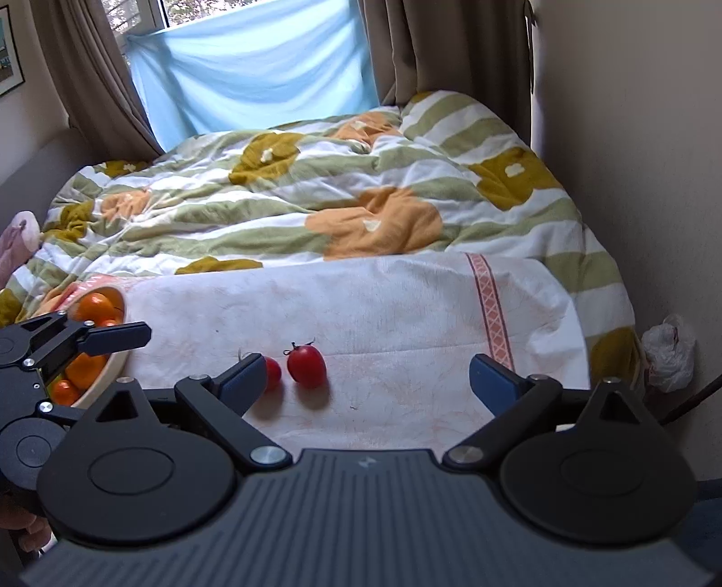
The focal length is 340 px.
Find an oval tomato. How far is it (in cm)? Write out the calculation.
Location: (307, 365)
Edges: (306, 345), (307, 388)
Size in pixels = √((307 - 306)² + (388 - 345)²) = 43 px
True size ≈ 3.5 cm
Depth = focal length · true size / size in pixels = 340 · 3.5 / 43 = 27.7 cm
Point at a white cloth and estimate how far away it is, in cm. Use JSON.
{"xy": [397, 328], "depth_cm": 29.2}
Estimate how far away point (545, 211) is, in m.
0.580
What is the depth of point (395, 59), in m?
0.955
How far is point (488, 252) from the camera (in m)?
0.565
